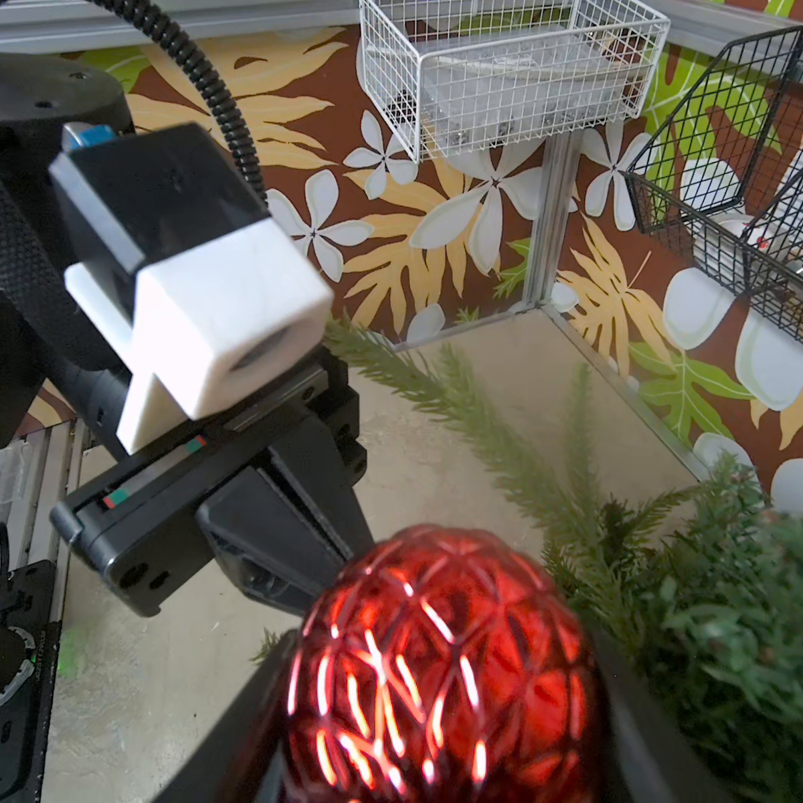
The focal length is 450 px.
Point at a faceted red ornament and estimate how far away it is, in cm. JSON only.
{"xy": [445, 687], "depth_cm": 6.1}
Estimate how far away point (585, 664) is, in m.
0.07
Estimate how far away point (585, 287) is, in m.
0.72
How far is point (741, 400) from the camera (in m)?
0.52
